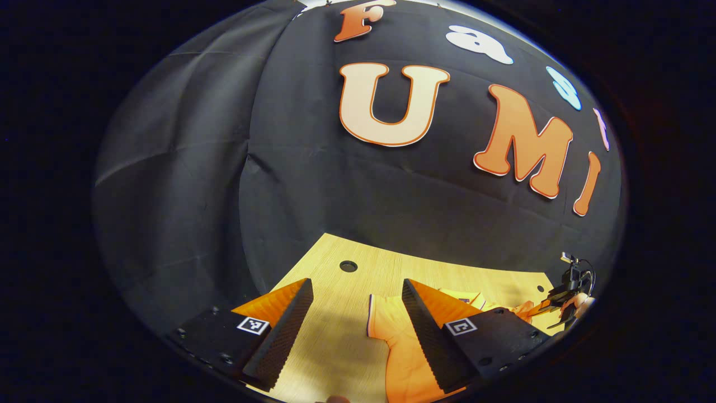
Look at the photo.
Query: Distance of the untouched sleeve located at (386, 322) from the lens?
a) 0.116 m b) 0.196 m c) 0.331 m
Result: c) 0.331 m
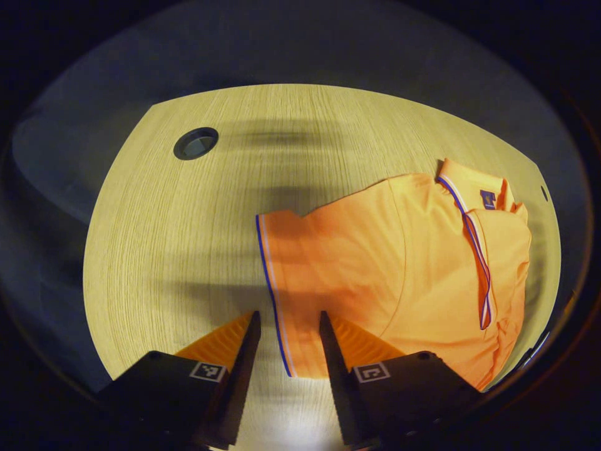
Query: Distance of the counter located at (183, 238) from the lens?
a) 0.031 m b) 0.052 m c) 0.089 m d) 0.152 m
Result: d) 0.152 m
